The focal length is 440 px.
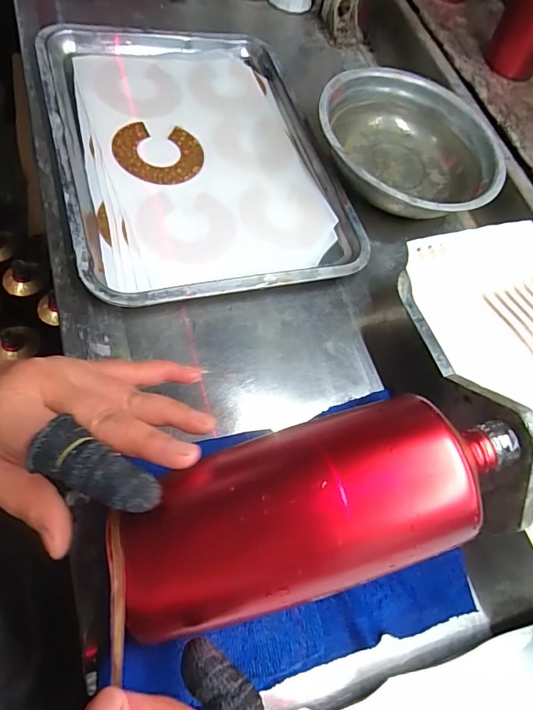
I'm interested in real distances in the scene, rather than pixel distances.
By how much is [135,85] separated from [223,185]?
0.160 metres

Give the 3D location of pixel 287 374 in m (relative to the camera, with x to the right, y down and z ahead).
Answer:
(0.018, 0.016, 0.364)

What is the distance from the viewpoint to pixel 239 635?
0.229 metres

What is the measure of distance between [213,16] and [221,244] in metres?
0.444

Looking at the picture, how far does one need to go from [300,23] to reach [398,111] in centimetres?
23.1

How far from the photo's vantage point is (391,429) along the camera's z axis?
0.725 ft

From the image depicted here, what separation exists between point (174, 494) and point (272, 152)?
0.380m

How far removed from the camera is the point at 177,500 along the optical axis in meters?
0.213

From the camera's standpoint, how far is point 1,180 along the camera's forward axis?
1.228 metres

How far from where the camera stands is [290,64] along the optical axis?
2.023 feet

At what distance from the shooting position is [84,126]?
430mm

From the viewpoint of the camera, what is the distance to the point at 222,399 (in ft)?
1.122

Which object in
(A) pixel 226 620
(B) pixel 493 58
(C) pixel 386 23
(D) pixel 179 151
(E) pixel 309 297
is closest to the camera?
(A) pixel 226 620

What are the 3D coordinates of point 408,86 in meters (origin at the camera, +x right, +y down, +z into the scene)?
(0.164, -0.309, 0.510)

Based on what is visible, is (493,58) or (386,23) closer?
(493,58)

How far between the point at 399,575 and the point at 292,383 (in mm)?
159

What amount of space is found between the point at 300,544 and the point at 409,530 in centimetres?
5.3

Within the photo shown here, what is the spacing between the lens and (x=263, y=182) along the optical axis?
1.471ft

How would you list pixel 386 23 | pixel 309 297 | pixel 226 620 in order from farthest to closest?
pixel 386 23
pixel 309 297
pixel 226 620

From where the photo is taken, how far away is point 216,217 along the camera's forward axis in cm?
41.5

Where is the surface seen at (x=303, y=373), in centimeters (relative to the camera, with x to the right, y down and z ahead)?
(3.1, 1.5, 36.9)

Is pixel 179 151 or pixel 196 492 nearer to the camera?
pixel 196 492
